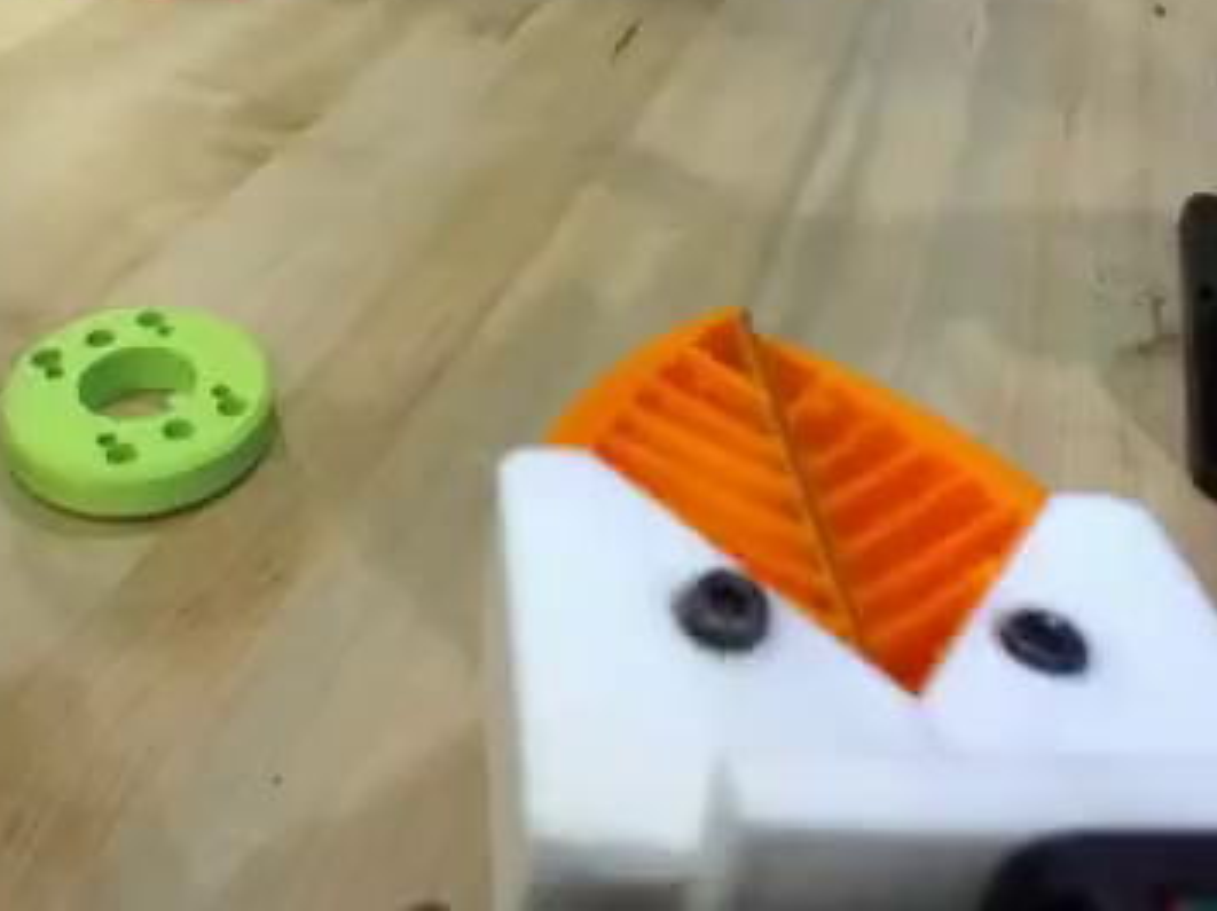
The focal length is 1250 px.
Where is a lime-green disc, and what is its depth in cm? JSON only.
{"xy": [111, 462], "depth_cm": 38.6}
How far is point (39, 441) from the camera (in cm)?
38.7
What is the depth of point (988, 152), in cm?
59.6
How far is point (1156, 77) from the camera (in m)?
0.668
